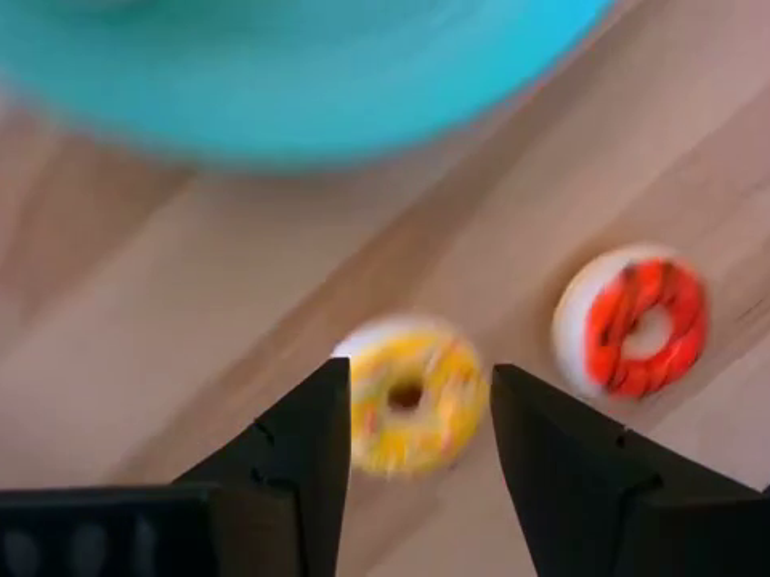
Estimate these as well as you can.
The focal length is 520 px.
Question: Wiping the photo from its right edge toward its left edge, which gets reached sooner, the small yellow-iced toy donut seen at <409, 393> or the red-iced toy donut seen at <631, 321>?
Answer: The red-iced toy donut.

Question: If the red-iced toy donut seen at <631, 321> swapped spots with whatever lies at the centre of the frame, would the red-iced toy donut seen at <631, 321> head right or left?
Answer: Left.

